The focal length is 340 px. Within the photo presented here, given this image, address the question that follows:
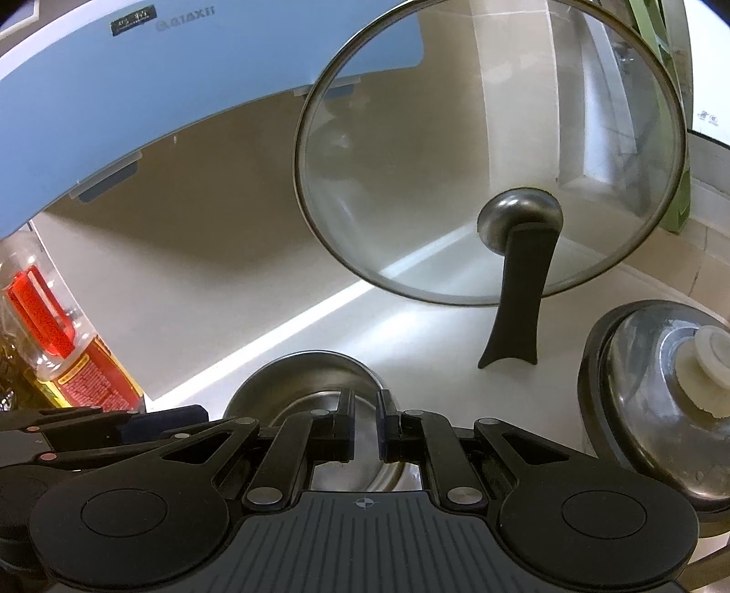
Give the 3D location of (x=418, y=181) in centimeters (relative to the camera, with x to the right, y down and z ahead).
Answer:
(7.0, -15.8, 38.2)

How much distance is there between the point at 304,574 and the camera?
3.8 cm

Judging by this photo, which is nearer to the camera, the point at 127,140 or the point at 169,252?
the point at 127,140

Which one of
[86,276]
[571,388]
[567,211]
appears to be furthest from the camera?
[567,211]

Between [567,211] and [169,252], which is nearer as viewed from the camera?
[169,252]

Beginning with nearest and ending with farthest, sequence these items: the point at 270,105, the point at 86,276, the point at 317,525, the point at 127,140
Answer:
the point at 317,525 < the point at 127,140 < the point at 86,276 < the point at 270,105

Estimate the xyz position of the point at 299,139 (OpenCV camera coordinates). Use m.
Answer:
(-0.042, -0.125, 0.220)

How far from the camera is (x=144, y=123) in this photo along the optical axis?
0.436 feet

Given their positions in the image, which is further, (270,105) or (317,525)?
(270,105)

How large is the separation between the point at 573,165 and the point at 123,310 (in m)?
0.50

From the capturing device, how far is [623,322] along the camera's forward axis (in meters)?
0.21

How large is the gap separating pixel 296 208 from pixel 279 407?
189mm

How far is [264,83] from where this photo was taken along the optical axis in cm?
16.2

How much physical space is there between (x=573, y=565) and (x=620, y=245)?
0.39 m

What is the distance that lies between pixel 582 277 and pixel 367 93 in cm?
31.2

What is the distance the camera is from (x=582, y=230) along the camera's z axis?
13.54 inches

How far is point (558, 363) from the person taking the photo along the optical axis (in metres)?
0.31

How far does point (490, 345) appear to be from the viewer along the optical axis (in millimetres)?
319

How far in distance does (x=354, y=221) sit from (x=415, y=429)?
283 millimetres

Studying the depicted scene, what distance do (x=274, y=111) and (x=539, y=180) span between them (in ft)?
1.08

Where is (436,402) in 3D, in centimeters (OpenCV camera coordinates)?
(7.2, 8.1, 30.9)

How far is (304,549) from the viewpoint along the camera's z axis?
0.04m

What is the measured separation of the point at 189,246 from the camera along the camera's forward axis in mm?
256
